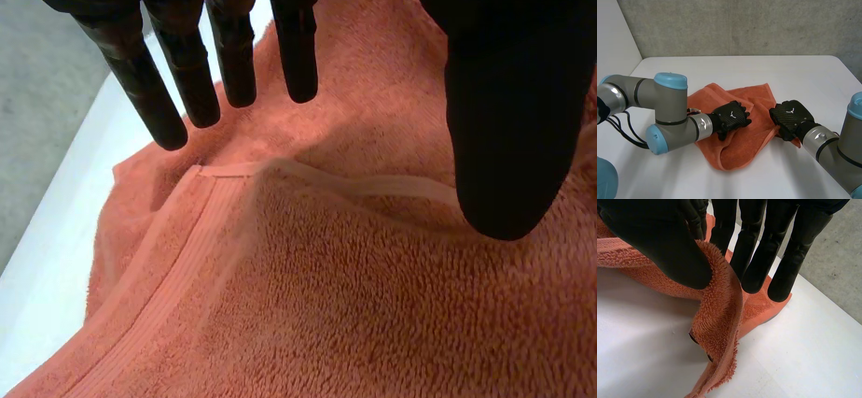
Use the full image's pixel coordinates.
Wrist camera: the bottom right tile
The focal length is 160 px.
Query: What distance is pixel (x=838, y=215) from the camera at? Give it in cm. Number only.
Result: 56.3
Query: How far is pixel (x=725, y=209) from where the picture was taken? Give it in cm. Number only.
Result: 13.3
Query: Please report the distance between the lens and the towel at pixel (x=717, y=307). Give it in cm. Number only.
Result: 11.6
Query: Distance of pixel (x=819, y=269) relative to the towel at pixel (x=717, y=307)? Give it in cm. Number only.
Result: 63.9
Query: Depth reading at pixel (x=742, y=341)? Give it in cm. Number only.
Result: 22.5
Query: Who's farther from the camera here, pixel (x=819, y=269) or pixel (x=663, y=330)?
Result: pixel (x=819, y=269)
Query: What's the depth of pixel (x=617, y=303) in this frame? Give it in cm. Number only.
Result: 17.4
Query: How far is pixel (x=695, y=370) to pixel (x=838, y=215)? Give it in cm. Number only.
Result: 68.0
